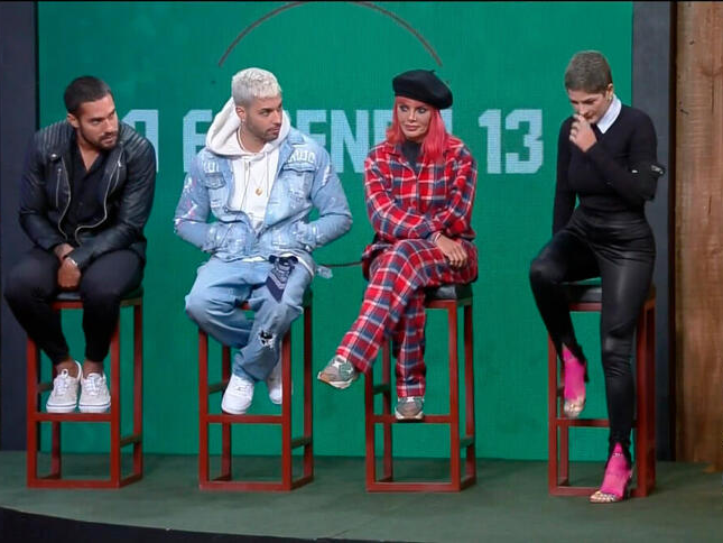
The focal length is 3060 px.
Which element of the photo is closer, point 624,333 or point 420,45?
point 624,333

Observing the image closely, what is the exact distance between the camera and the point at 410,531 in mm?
8718

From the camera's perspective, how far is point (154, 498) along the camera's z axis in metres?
9.91

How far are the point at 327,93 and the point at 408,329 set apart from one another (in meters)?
2.01

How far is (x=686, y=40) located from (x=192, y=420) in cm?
244

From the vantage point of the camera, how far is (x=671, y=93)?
441 inches

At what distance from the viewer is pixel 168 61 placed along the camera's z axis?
11900 millimetres

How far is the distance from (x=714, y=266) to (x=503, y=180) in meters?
0.87

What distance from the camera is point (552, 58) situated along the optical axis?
1140 cm

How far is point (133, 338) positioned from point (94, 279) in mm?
782

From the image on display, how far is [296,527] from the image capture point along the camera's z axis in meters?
8.88

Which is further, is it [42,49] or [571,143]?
[42,49]

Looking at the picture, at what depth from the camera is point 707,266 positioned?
37.0ft

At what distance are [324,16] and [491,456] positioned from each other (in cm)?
179

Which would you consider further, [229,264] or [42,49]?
[42,49]

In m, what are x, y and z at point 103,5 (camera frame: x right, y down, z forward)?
(-1.01, -1.04, 11.96)

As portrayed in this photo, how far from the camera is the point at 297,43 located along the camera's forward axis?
1172 cm

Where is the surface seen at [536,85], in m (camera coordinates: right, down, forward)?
(0.65, -0.69, 11.44)

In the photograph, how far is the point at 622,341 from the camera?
31.4 ft

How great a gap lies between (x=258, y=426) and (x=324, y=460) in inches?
18.3

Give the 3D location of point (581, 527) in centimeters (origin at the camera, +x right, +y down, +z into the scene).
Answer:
(63, 74, 880)
